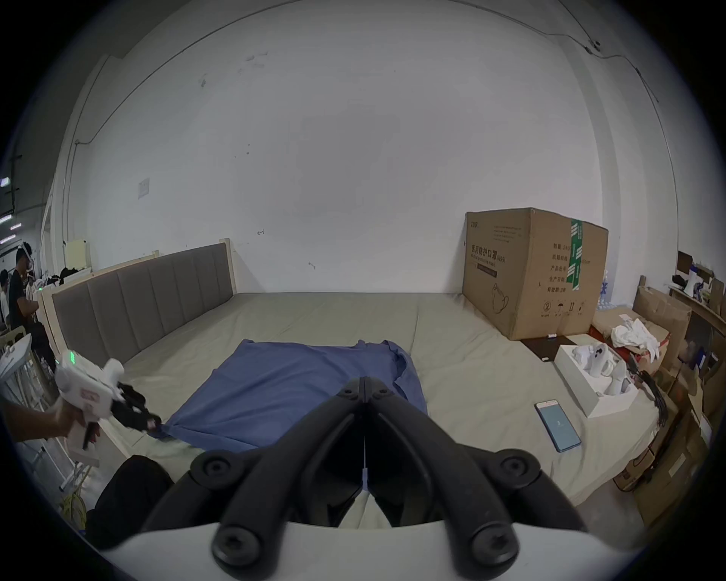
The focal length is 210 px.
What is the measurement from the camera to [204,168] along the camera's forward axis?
109.8 cm

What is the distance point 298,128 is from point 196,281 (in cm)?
106.1

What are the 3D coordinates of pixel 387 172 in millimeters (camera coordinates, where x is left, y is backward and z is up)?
(-135, -1077, 658)

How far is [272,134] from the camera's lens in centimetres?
103.1

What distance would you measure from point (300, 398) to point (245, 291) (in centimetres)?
112.9

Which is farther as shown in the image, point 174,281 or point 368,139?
point 368,139

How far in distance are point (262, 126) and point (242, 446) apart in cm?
158.3

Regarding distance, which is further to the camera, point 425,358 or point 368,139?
point 368,139

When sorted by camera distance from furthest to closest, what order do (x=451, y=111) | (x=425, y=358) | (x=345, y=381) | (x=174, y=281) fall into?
1. (x=451, y=111)
2. (x=174, y=281)
3. (x=425, y=358)
4. (x=345, y=381)

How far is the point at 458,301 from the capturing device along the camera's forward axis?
1.097 m

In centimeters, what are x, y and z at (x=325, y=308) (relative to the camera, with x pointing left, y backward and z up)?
(18.1, -103.5, -8.4)

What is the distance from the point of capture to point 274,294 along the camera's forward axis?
4.195 ft

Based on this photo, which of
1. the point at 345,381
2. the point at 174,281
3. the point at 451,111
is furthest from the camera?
the point at 451,111

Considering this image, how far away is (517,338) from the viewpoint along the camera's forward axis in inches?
26.86

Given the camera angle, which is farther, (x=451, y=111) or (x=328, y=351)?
(x=451, y=111)

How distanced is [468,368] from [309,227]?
3.537 feet

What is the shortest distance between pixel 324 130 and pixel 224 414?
138.6 cm

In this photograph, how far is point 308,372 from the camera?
568 mm

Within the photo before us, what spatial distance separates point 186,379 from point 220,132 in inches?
61.30

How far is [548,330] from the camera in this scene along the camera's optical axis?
0.654m

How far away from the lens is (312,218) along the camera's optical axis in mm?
1182

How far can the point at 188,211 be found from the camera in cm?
119.2

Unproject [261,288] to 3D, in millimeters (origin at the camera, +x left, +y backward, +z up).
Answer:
(679, -1332, 13)
